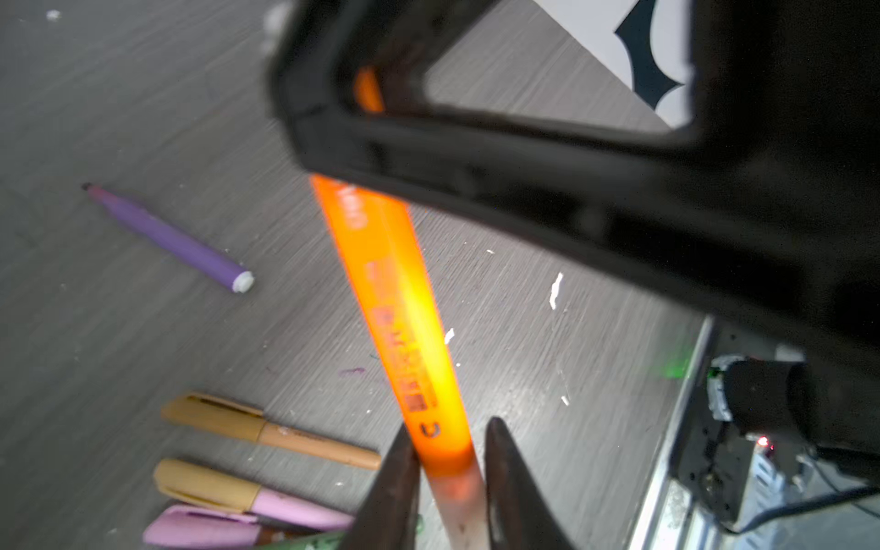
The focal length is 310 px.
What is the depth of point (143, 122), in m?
0.236
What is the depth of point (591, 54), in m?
0.390
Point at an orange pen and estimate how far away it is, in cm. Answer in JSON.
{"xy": [368, 218], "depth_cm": 6.0}
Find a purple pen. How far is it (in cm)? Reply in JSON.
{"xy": [126, 211], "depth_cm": 20.6}
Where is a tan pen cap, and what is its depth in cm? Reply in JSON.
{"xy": [188, 482], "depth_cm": 18.1}
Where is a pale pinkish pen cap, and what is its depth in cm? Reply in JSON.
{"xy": [188, 525], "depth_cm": 17.7}
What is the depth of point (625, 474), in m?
0.264
